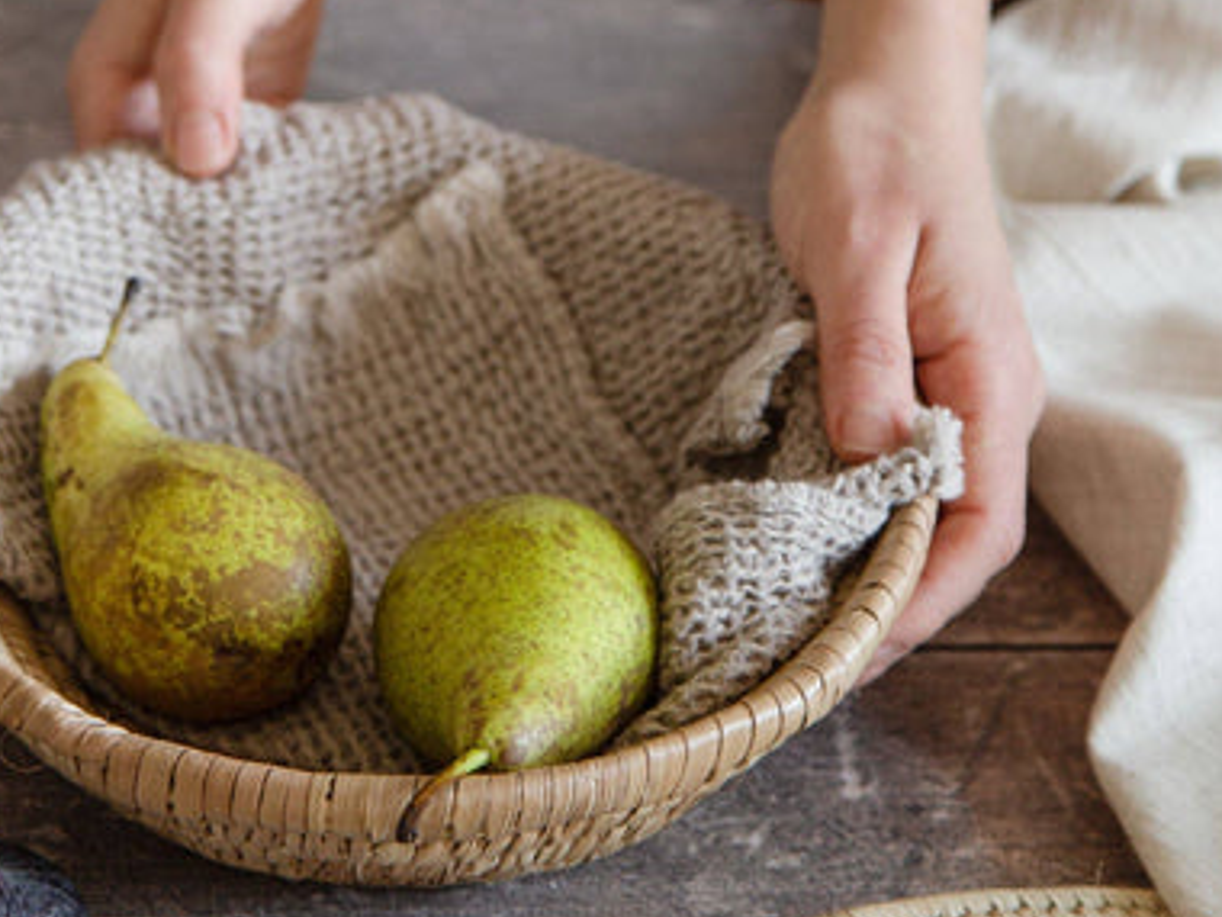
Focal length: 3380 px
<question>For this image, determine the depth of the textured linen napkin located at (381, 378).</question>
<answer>1013 mm</answer>
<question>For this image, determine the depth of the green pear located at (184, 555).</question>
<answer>883 mm</answer>
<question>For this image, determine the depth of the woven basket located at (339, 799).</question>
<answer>811 mm</answer>
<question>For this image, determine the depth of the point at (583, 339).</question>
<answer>1010 mm</answer>
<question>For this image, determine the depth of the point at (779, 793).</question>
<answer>917 mm</answer>
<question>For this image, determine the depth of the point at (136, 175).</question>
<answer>1032 mm</answer>
